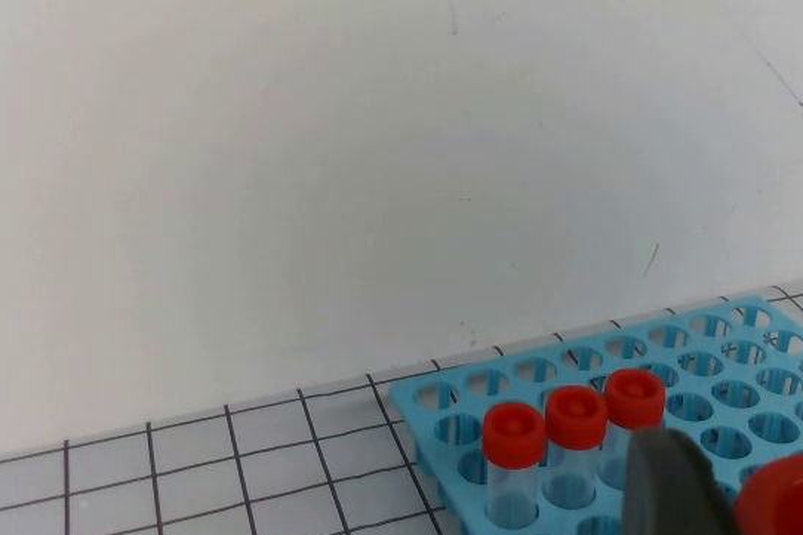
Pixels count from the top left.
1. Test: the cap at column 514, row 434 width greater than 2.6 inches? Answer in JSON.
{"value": false}
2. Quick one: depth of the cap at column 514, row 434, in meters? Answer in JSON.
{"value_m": 0.434}
